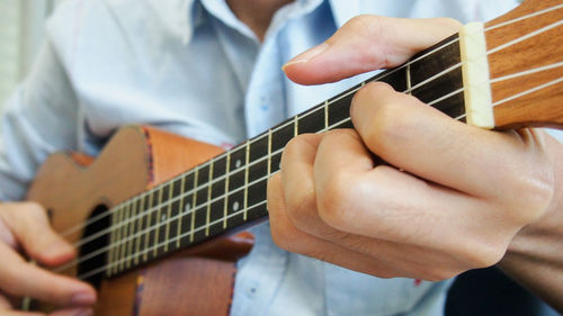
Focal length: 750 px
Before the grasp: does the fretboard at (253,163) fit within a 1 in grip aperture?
No
